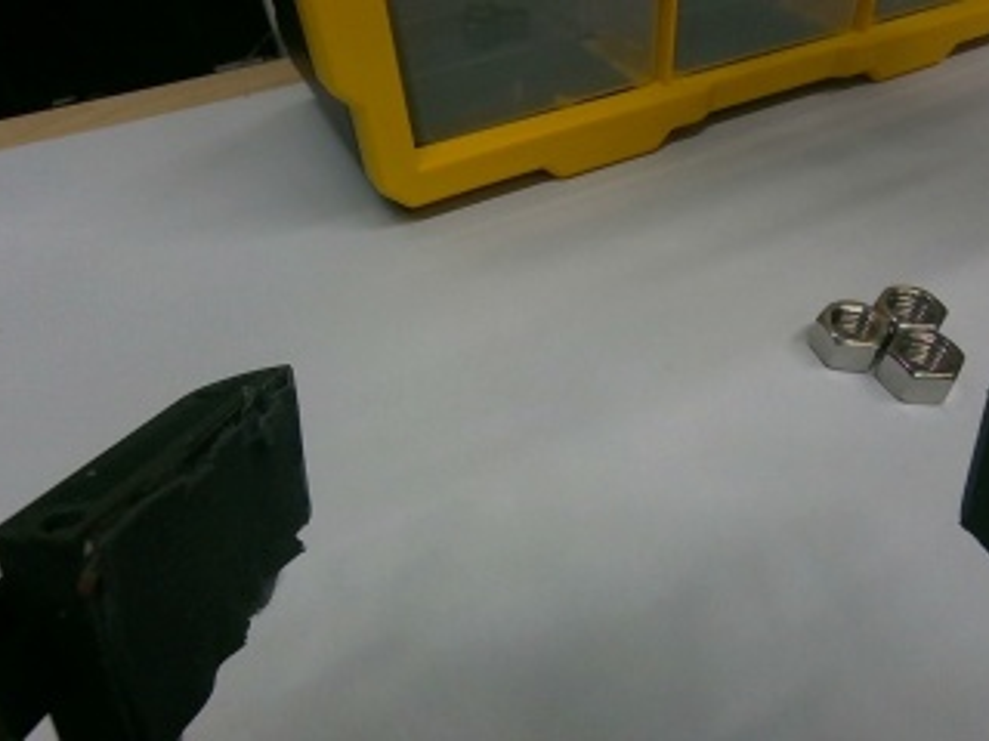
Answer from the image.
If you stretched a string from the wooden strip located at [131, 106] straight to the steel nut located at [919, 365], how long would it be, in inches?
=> Roughly 15.7 in.
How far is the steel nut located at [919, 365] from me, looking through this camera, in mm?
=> Depth: 196 mm.
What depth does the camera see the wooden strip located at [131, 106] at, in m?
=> The wooden strip located at [131, 106] sits about 0.356 m away.
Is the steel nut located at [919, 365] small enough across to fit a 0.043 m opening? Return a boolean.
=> True
